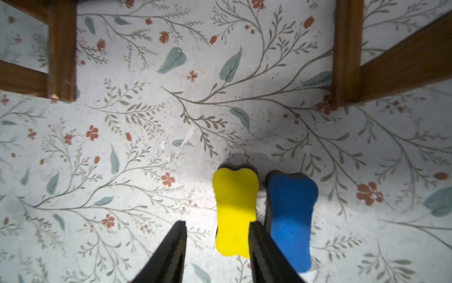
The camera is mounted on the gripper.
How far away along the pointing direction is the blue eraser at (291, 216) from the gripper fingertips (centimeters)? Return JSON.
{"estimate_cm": 2.4}
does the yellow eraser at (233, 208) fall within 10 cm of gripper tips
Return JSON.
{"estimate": true}
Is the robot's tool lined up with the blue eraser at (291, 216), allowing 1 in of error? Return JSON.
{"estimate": false}
